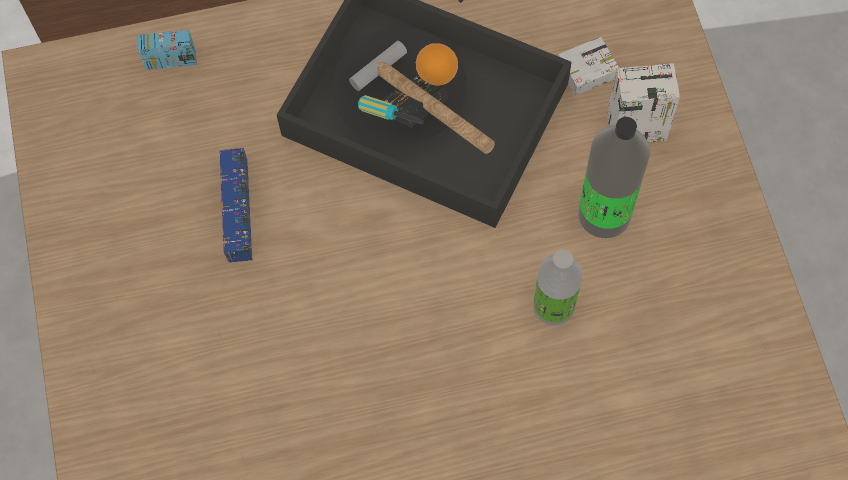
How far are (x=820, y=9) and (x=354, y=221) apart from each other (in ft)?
5.805

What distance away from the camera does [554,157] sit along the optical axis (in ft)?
7.639

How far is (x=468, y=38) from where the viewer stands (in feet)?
7.814

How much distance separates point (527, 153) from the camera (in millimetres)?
2272

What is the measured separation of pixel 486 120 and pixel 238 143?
423mm

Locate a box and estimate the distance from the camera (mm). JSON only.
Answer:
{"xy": [166, 49], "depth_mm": 2355}

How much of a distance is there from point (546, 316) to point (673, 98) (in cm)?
40.1

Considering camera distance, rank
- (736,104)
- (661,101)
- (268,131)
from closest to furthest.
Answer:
(661,101), (268,131), (736,104)

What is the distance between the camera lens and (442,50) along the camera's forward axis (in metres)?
2.280

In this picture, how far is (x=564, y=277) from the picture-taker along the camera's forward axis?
2062 mm

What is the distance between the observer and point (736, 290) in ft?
7.313

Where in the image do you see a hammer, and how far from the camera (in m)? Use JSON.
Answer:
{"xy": [418, 94], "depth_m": 2.304}

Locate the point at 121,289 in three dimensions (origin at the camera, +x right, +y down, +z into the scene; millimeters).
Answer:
(-492, 80, 2249)

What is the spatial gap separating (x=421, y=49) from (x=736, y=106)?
129.1cm

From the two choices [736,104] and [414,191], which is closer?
[414,191]

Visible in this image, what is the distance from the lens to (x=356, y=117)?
234.6 centimetres

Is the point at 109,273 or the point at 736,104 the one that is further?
the point at 736,104

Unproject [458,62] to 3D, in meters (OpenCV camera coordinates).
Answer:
(0.059, -0.304, 2.372)

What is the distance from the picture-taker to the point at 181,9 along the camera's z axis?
2.931 metres
